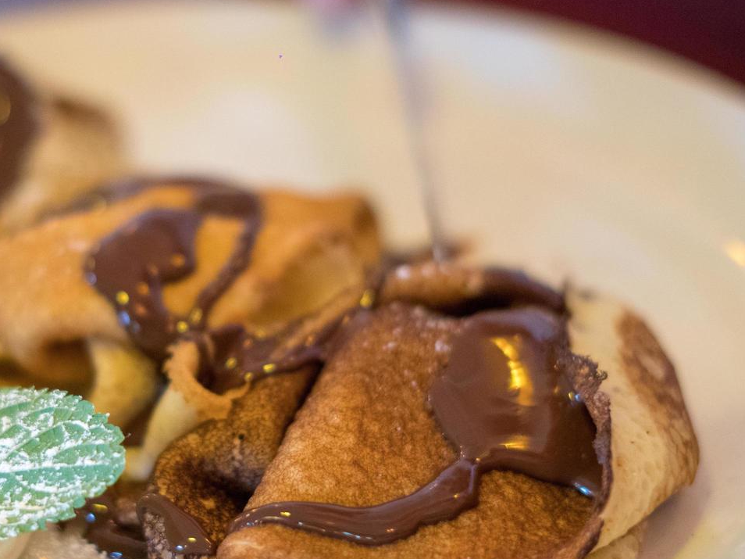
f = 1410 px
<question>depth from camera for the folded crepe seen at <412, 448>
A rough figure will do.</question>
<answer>24 centimeters.</answer>
